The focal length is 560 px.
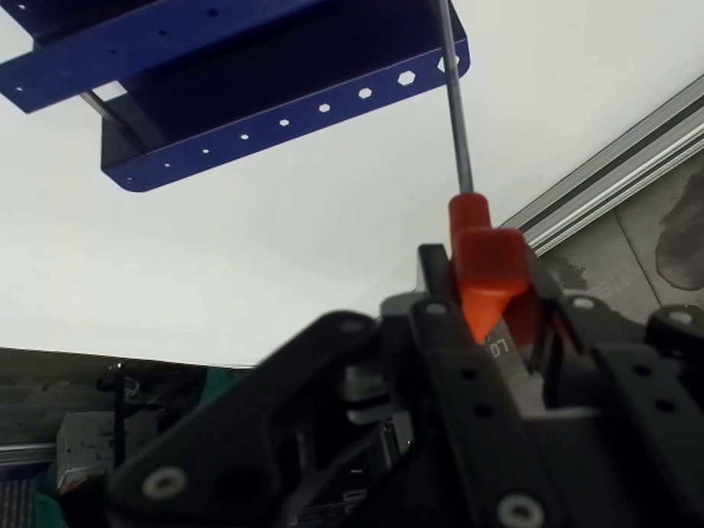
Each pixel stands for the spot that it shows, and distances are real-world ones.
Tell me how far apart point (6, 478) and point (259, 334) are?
116.09 inches

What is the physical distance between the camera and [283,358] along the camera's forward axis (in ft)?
0.353

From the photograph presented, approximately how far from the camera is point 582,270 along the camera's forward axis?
1.808 ft

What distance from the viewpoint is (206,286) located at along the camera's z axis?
1.801ft

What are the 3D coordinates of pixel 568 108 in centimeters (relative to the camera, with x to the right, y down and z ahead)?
(17.0, -12.2, 42.9)

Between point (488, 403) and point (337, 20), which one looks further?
point (337, 20)

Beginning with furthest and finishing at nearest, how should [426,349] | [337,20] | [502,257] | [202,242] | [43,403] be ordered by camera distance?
[43,403]
[202,242]
[337,20]
[502,257]
[426,349]

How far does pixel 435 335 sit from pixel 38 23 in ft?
0.759

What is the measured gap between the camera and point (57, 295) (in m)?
0.519

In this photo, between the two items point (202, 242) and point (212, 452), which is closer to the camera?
point (212, 452)

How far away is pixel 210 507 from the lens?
7.5 cm

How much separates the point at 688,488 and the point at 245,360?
0.672m

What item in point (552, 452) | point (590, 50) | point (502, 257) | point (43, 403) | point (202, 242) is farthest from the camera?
point (43, 403)

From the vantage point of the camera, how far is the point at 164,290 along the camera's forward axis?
1.774 feet

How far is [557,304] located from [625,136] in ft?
1.350

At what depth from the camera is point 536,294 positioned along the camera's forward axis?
13.3 centimetres

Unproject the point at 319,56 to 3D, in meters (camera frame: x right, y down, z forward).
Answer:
(-0.015, -0.096, 0.262)

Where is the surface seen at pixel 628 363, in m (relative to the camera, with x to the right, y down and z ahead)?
(0.049, 0.017, 0.095)

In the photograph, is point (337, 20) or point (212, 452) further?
point (337, 20)

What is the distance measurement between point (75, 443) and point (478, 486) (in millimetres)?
2935

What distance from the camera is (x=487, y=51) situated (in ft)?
1.209

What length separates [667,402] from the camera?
8.5cm

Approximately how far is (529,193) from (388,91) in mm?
306
